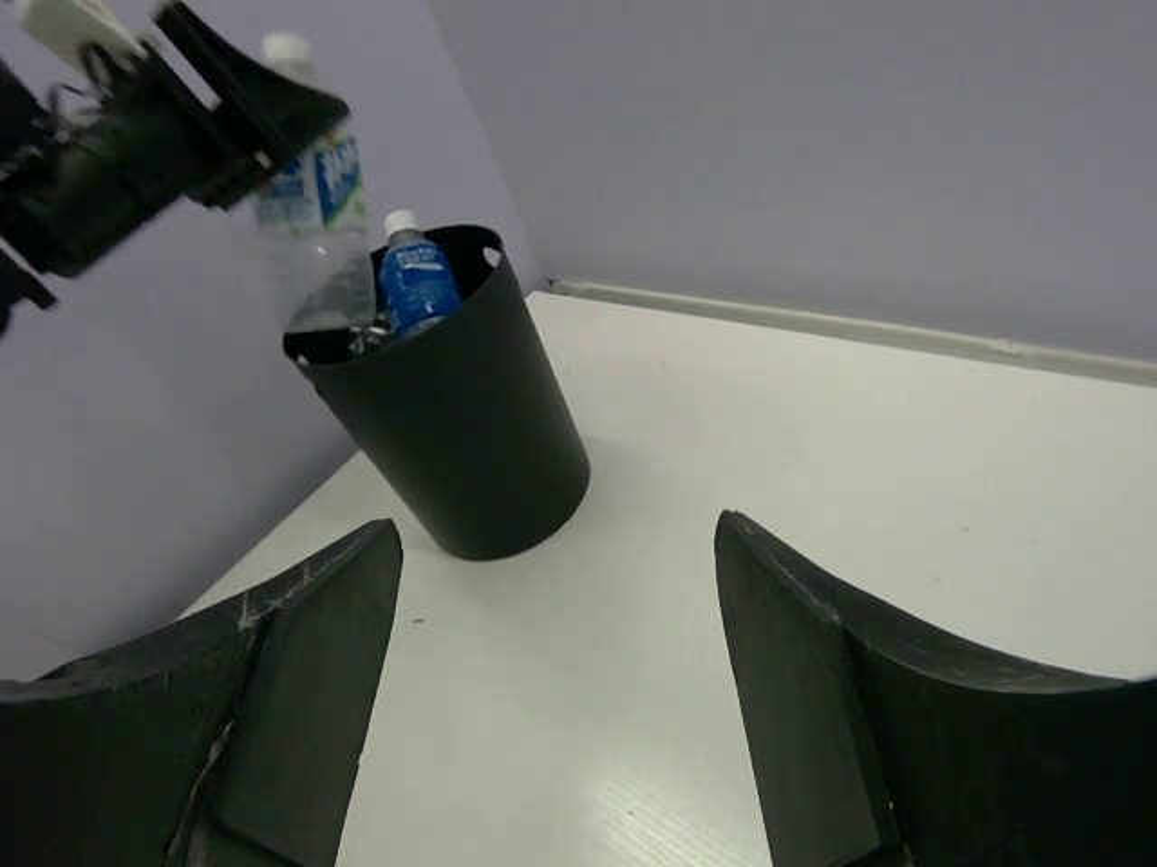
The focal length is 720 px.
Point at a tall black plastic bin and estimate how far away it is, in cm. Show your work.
Position in the image: (456, 410)
Edges: (376, 466), (541, 345)
Apparent size = sqrt((541 - 376)^2 + (466 - 345)^2) = 205 px
Actual size ≈ 16.6 cm
Depth = focal length * actual size / apparent size = 720 * 16.6 / 205 = 58.3 cm
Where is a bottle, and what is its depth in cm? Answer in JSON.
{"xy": [311, 208], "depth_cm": 46.7}
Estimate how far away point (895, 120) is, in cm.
59.9
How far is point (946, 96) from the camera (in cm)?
56.1
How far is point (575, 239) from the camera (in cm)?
96.6
